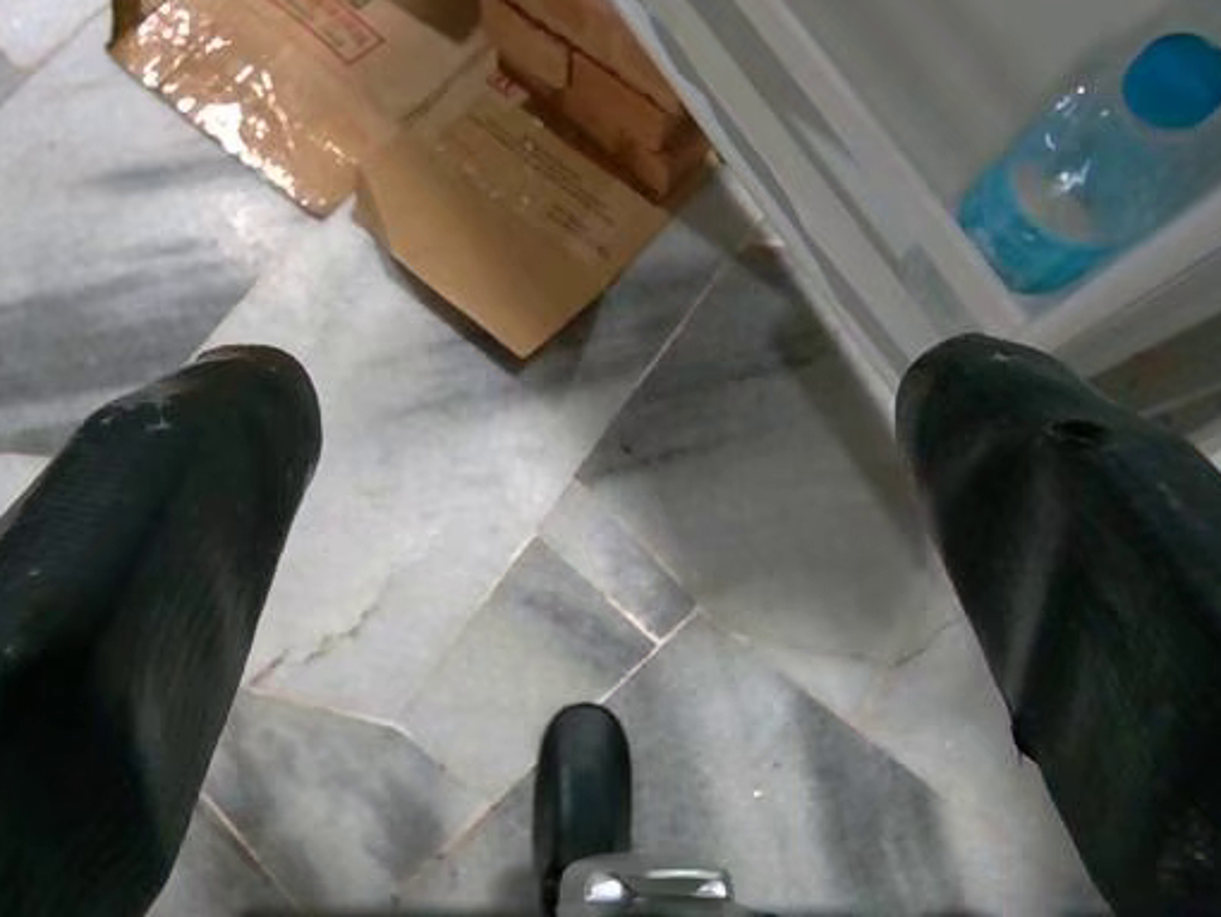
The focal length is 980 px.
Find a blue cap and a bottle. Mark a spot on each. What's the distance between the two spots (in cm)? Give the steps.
Blue cap: at (1179, 80), depth ≈ 33.9 cm
Bottle: at (1109, 161), depth ≈ 36.6 cm
Difference in the image plane ≈ 2.5 cm
Depth difference = 36.6 - 33.9 = 2.7 cm
Distance = √(difference in the image plane² + depth difference²) = √(2.5² + 2.7²) = 3.7 cm
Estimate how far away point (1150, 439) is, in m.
0.071
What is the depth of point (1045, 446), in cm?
7.5
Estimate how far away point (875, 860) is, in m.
0.679
